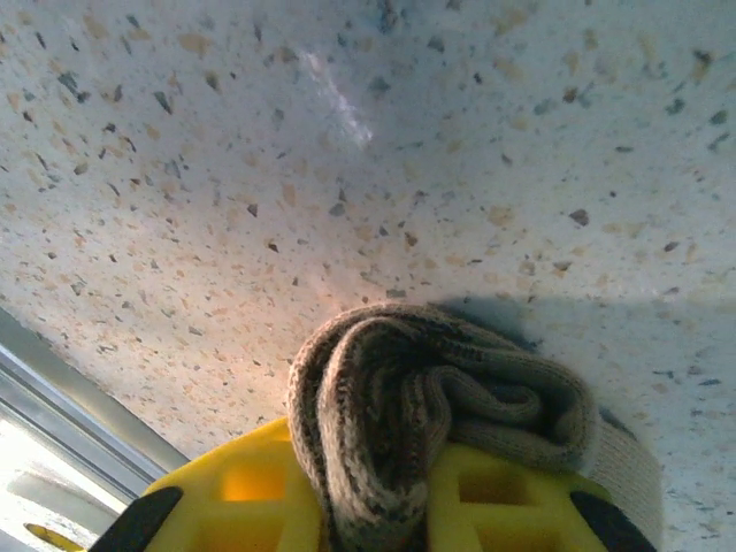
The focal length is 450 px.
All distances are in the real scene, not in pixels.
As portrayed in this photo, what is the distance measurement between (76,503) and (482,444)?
0.24 meters

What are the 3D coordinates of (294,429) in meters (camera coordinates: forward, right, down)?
(0.072, -0.012, 0.025)

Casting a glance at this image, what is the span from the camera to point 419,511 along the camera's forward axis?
2.40 inches

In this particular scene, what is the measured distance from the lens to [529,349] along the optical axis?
86 millimetres

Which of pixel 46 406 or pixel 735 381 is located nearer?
pixel 735 381

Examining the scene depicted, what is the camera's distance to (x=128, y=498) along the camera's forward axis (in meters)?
0.21

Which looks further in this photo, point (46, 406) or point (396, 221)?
point (46, 406)

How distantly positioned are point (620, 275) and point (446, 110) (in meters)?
0.04

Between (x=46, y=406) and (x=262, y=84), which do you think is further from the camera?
(x=46, y=406)

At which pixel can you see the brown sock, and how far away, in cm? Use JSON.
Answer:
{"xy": [460, 391], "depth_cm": 7.9}

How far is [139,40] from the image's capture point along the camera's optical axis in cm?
6.9

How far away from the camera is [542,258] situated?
0.240 ft

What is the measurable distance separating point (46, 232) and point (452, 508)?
0.11 m

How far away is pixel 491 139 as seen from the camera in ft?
0.21

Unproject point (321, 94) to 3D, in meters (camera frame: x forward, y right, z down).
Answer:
(0.066, -0.007, -0.027)

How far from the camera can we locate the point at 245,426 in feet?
0.45

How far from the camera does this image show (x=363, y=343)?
7.5 cm
